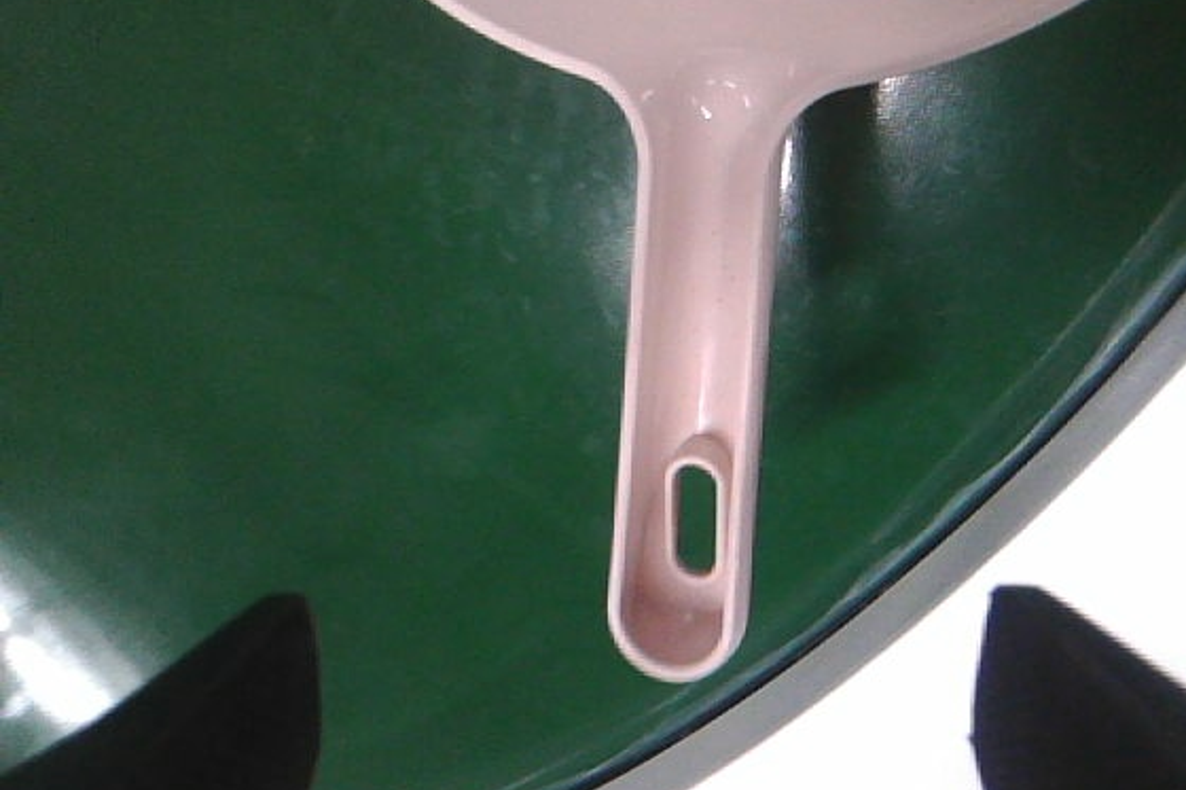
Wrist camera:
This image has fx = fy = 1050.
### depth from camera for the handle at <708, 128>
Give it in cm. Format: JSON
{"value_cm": 21.7}

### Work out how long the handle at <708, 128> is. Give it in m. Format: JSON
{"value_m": 0.128}

